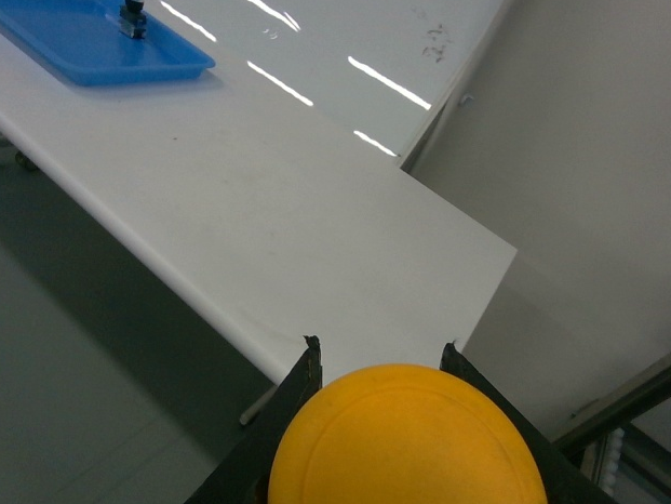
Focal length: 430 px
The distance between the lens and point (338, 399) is 66mm.
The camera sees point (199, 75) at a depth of 726mm.
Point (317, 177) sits 651mm from the camera.
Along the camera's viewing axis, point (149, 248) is 425mm out.
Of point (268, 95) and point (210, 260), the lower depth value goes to point (210, 260).
